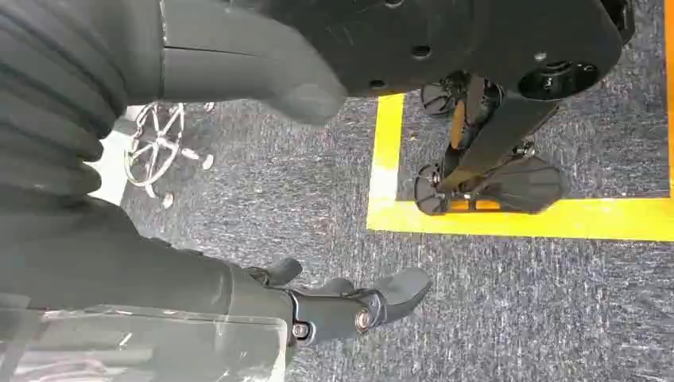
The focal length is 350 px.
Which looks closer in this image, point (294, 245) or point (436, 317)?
point (436, 317)

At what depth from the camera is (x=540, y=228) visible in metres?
0.573

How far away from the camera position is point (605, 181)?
54.0cm

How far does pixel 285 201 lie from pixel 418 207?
1.206ft

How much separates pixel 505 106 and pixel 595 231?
36.7 cm

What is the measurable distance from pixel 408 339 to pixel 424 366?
5.3 cm

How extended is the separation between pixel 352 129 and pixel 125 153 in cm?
99.0

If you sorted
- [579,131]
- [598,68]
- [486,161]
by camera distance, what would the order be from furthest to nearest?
[579,131], [486,161], [598,68]

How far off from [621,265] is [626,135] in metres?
0.204

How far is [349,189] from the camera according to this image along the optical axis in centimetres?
80.2

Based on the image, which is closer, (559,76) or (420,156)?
(559,76)

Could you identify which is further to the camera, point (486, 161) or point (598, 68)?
point (486, 161)

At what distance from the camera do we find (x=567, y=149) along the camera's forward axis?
0.578 meters

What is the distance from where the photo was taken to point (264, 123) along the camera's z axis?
3.345 feet

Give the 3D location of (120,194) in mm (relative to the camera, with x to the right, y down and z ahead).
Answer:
(-855, 4, 1347)

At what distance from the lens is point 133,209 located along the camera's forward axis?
1304mm

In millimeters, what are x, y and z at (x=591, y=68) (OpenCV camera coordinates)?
(179, -88, 239)

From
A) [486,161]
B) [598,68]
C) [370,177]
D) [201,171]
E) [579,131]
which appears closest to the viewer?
[598,68]

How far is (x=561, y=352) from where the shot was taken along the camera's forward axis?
0.520 meters

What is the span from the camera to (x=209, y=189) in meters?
1.082

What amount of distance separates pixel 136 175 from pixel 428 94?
3.672 feet

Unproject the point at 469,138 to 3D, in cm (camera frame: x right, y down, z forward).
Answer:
(15.1, -6.2, 39.1)

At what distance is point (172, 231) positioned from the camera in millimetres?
1137
